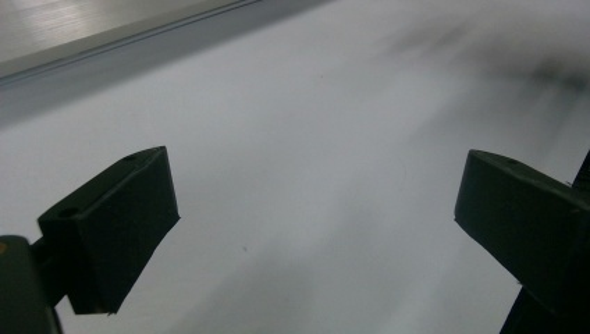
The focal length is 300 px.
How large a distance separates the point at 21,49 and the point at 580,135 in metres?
0.395

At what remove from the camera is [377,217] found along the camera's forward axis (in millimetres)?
159

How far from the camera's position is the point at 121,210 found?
7.1cm

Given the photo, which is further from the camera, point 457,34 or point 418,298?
point 457,34

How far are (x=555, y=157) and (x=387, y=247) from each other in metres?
0.144

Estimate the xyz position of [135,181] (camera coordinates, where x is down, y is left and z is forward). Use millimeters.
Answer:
(4, 40, 76)

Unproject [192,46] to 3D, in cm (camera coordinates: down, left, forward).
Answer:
(-9.9, 8.4, 24.8)

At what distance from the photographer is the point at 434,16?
32.2cm

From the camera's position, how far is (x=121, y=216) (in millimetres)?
71

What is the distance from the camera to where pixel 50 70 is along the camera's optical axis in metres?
0.215

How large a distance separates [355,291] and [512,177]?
85mm

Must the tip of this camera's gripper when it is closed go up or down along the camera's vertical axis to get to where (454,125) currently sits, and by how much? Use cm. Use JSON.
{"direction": "up", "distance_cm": 3.1}

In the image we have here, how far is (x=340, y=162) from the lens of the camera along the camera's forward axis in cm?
18.1

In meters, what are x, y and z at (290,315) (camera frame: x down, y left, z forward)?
(0.062, 0.002, 0.126)

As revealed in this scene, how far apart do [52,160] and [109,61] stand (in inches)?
3.82

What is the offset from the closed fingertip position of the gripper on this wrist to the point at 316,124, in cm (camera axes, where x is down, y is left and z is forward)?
(-3.0, -0.4, 8.9)

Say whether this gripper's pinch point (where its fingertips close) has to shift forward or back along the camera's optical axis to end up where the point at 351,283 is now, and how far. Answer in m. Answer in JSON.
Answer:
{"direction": "forward", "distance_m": 0.025}

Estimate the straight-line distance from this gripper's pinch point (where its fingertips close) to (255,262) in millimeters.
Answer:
58

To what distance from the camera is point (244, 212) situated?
155 millimetres

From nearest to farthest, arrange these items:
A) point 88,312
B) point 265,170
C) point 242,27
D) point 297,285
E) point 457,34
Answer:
point 88,312
point 297,285
point 265,170
point 242,27
point 457,34

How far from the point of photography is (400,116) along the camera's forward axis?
0.698ft

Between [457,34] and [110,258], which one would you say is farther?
[457,34]

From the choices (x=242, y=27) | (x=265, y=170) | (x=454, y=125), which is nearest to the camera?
(x=265, y=170)

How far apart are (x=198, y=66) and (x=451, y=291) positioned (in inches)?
8.65

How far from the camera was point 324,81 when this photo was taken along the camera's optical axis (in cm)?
23.2

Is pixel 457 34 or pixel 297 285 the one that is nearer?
pixel 297 285

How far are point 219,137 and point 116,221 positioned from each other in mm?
122
